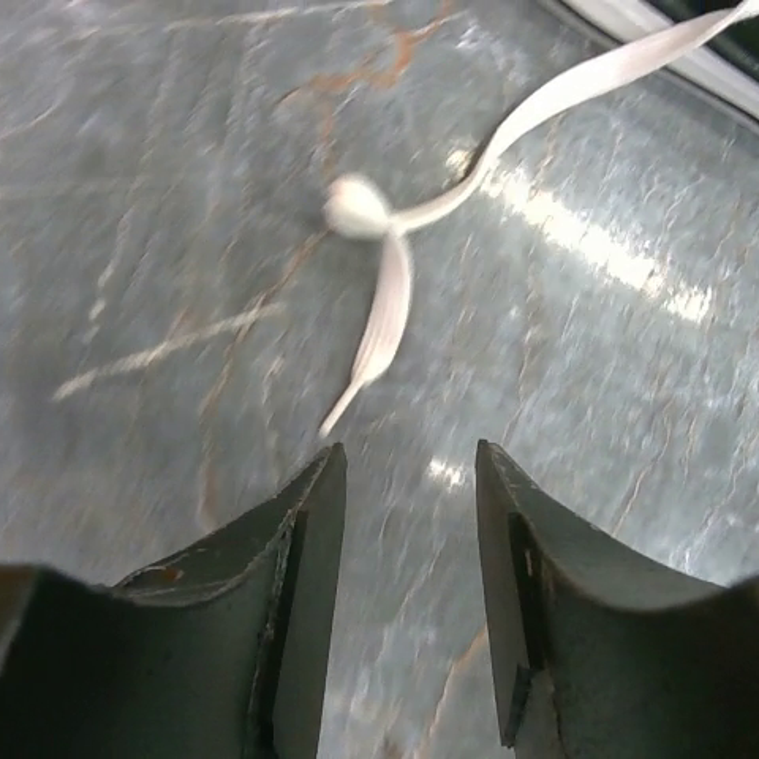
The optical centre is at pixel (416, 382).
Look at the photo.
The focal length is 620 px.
Input: Determine where the knot lies with respect to the gripper's fingertips, reporting x, y, z in meters with camera axes x right, y down, z forward.
Output: (-0.016, -0.068, 0.028)
